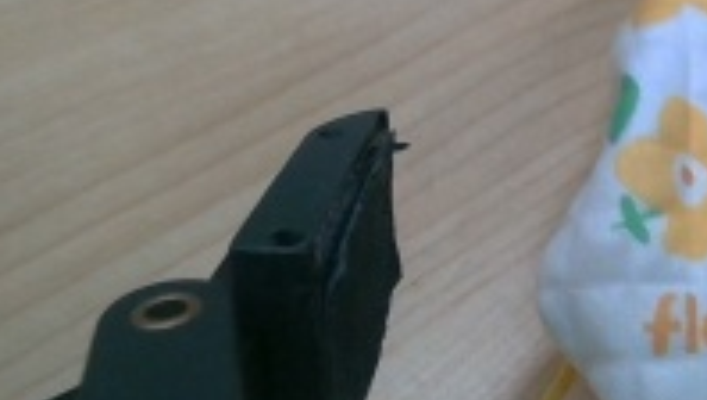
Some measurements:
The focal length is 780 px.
The real-world distance between the spot at pixel x=244, y=155 and the spot at pixel x=701, y=80 is approximately 4.5in.
Straight-line distance, the spot at pixel x=648, y=226 to the spot at pixel x=280, y=23: 5.4in.
The spot at pixel x=326, y=169 and the spot at pixel x=194, y=312 are 0.8in apart.
The spot at pixel x=158, y=119 sits 8.2in from the camera.
Between the spot at pixel x=701, y=80 and the spot at pixel x=194, y=312, the nearer to the camera turns out to be the spot at pixel x=194, y=312.
Looking through the camera, the spot at pixel x=280, y=23 is about 8.8in away.
